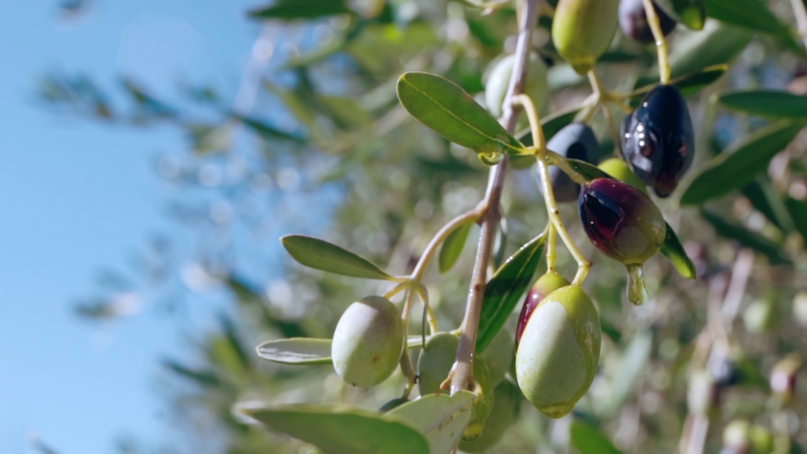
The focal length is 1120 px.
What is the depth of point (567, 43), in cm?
22.9
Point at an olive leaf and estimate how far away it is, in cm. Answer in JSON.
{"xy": [454, 114], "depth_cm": 20.5}
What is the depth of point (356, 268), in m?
0.22
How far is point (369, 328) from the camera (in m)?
0.20
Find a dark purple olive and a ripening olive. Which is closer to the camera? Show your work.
Dark purple olive: pixel (659, 139), depth ≈ 22.1 cm
Ripening olive: pixel (559, 351), depth ≈ 18.0 cm
Depths: 18.0 < 22.1
Closer: ripening olive
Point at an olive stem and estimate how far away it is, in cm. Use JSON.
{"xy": [558, 222], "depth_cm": 19.3}
